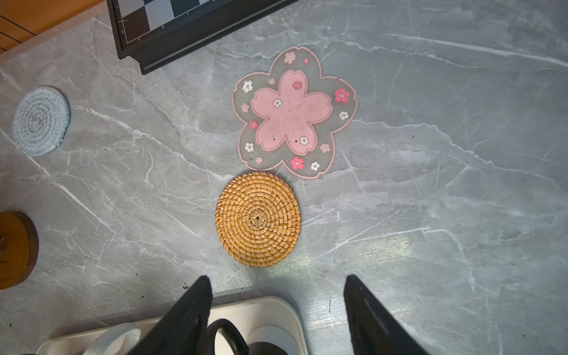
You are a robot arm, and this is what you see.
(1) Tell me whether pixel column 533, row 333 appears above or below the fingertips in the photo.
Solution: below
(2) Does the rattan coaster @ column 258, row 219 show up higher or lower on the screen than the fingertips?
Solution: higher
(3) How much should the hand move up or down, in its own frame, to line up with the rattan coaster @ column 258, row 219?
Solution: down 70mm
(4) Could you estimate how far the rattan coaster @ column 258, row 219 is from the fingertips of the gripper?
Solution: 150mm
